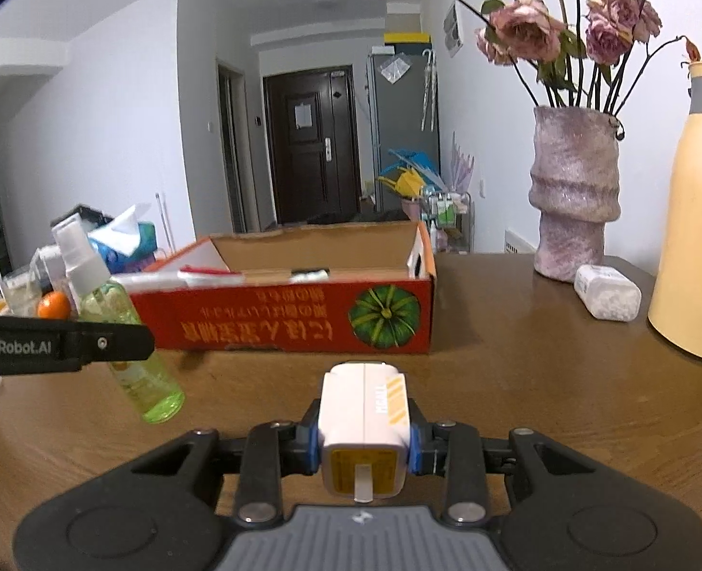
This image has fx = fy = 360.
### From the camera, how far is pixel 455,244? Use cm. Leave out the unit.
197.1

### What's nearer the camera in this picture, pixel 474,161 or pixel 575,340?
pixel 575,340

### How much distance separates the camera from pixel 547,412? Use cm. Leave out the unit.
21.4

